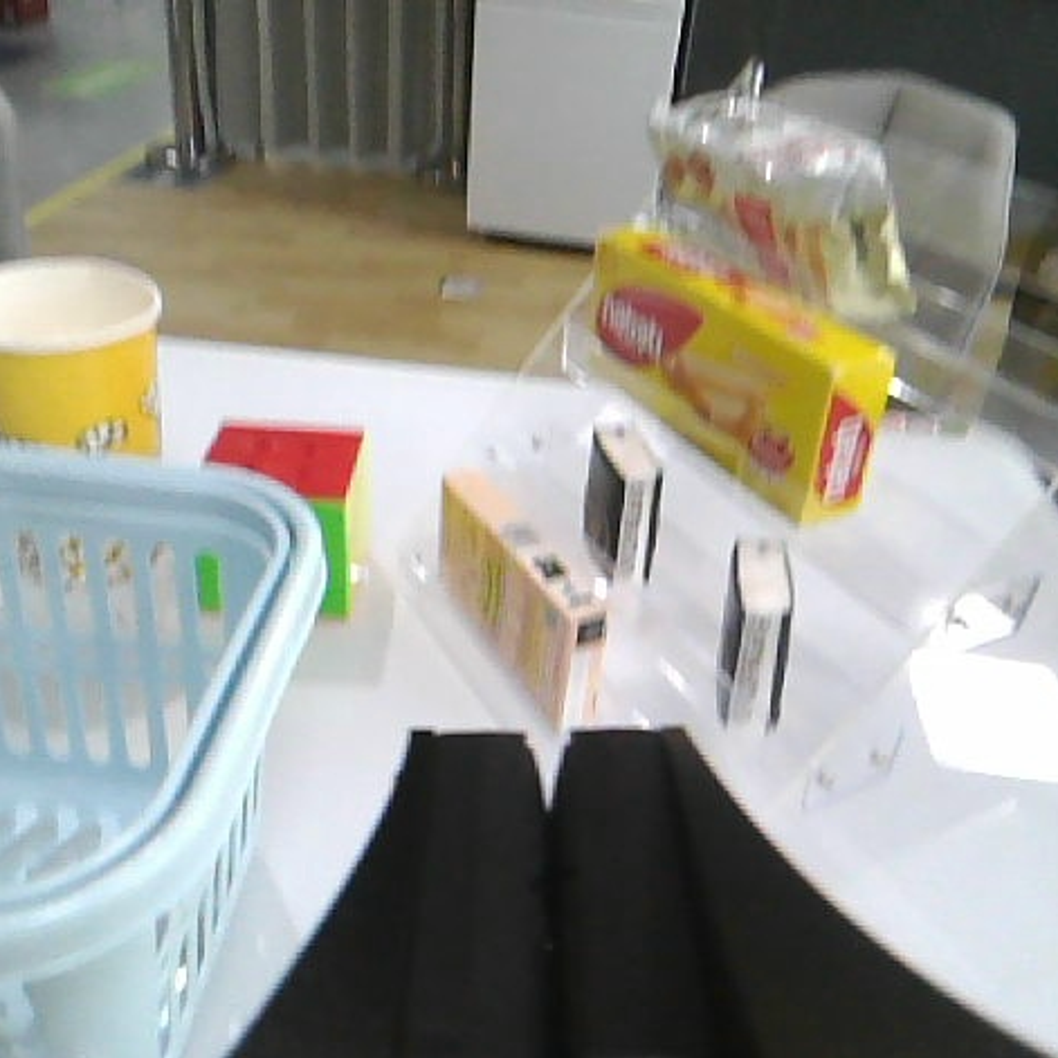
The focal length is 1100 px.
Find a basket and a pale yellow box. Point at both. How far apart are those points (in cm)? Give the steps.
Basket: at (64, 639), depth ≈ 48.6 cm
Pale yellow box: at (776, 387), depth ≈ 51.1 cm
Difference across the image ≈ 33.7 cm
Depth difference = 51.1 - 48.6 = 2.5 cm
Total distance = sqrt(difference across the image^2 + depth difference^2) = sqrt(33.7^2 + 2.5^2) = 33.8 cm
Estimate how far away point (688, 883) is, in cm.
9.0
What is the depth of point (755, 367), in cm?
52.1
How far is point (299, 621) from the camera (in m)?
0.395
